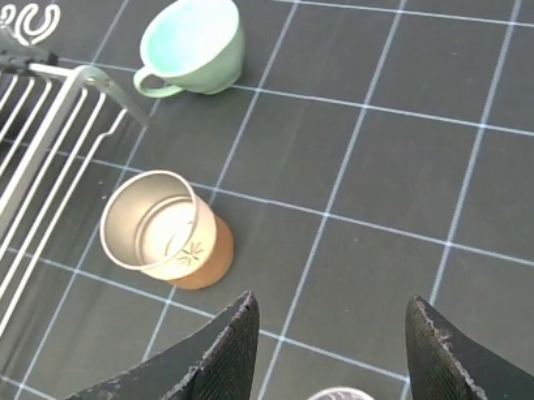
Suppose a robot drags the steel cup a little to the left. Relative to the image, is that away from the centre or toward the centre? -> away from the centre
Cropping in from just one edge, from which edge, bottom or top, would the steel cup survive longer than the mug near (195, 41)? -> top
To fix the centring error on the steel cup, should the camera be rotated right or left? -> left
If a scanner read this picture from top to bottom, which of the mug or the steel cup would get scanned first? -> the mug
